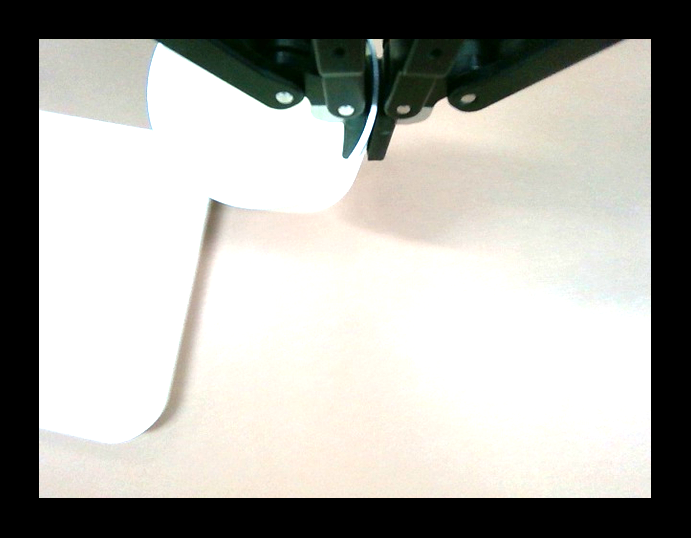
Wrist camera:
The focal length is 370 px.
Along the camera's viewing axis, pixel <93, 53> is 29 centimeters out.
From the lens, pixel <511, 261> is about 26 centimeters away.
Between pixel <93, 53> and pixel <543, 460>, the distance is 45 centimeters.
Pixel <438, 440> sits 26 centimeters from the camera.
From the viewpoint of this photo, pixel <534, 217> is 26 centimeters away.
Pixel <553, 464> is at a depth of 25 centimeters.
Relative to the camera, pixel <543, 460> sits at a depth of 25 centimeters.
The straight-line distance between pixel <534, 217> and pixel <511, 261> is 4 centimeters.
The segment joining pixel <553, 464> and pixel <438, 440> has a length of 8 centimeters.
